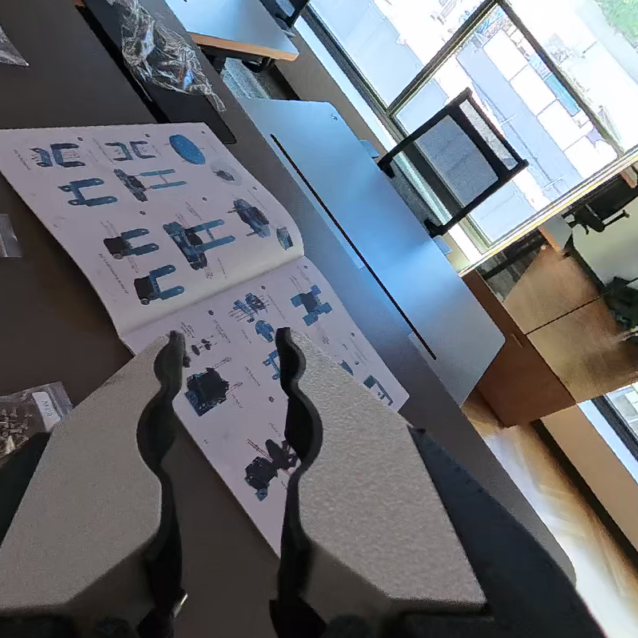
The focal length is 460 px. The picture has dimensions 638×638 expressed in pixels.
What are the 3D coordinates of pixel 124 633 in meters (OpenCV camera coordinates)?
(-0.025, 0.040, 0.051)

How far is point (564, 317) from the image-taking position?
2.78 m

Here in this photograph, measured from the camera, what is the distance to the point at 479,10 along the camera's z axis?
315.9 cm

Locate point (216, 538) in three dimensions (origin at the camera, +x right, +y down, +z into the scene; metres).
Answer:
(-0.075, 0.157, 0.302)

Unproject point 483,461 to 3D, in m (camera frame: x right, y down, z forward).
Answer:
(0.197, 0.184, 0.605)

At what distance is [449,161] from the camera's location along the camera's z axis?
236.5 cm

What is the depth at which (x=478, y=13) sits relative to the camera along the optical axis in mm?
3166

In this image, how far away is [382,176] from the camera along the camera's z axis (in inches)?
80.88

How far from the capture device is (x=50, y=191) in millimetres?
362

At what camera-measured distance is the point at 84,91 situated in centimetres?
46.2

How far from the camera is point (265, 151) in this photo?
65.3 centimetres

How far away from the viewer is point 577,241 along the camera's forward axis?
304.4 centimetres
